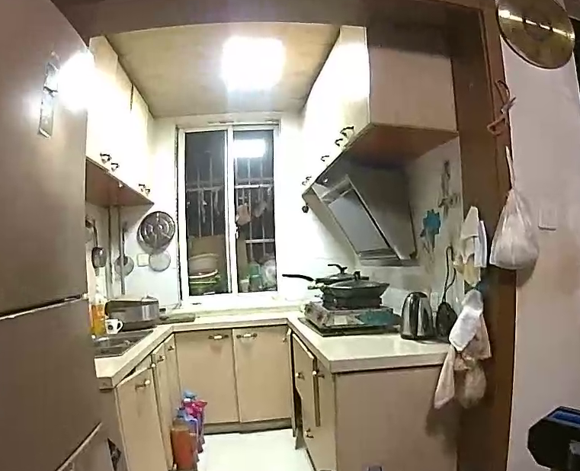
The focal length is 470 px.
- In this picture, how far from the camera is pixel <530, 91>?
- ~4.9 ft
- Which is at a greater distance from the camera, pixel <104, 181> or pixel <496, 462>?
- pixel <104, 181>
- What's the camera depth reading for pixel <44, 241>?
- ~3.1 ft
